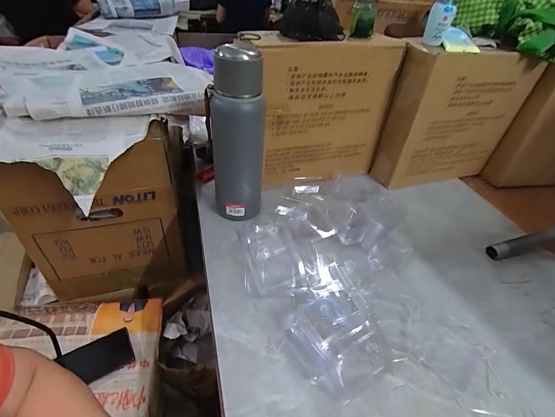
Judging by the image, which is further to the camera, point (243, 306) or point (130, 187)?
point (130, 187)

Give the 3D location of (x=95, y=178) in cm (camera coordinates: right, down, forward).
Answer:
(-26.6, -4.4, 44.0)

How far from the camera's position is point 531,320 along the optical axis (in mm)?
436

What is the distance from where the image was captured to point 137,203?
63.9 centimetres

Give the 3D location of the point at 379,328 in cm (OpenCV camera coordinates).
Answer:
(13.7, 16.1, 40.4)

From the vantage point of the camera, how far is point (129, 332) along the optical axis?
64.4 cm

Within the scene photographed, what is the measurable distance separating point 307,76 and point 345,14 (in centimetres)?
28.6

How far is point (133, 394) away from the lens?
0.559 meters

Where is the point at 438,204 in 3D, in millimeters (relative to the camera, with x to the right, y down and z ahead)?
(340, -9, 635)

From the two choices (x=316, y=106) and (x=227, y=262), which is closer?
(x=227, y=262)

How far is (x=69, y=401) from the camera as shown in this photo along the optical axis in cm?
30.9

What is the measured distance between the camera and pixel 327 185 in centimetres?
64.8

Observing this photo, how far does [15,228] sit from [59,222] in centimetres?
7.9

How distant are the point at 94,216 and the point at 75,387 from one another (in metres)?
0.431

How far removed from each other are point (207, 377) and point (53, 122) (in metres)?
0.565

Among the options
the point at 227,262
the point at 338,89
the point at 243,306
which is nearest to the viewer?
the point at 243,306

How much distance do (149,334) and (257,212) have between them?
36.9 centimetres

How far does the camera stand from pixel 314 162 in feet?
2.069

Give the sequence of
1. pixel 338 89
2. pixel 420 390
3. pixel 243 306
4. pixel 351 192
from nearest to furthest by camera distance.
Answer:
pixel 420 390
pixel 243 306
pixel 338 89
pixel 351 192

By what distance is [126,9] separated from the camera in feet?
4.053

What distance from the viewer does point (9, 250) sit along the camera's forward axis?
1.659 meters

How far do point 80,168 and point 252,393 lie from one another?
38.8cm

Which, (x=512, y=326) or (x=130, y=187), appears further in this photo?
(x=130, y=187)
